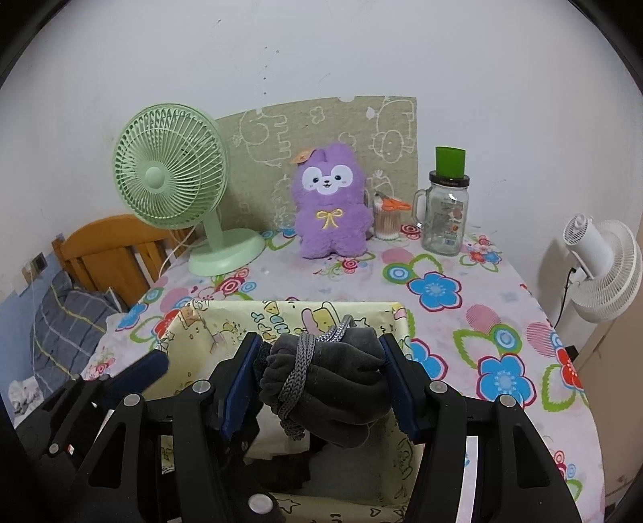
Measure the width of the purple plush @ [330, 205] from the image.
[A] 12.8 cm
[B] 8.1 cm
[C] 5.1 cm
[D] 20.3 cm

A

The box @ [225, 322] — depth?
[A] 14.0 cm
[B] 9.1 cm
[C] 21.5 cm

C

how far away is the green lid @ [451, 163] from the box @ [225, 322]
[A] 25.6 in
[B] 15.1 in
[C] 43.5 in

B

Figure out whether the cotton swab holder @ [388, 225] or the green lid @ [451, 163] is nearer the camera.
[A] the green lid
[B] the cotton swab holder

A

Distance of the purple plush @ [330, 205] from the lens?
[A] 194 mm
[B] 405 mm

B

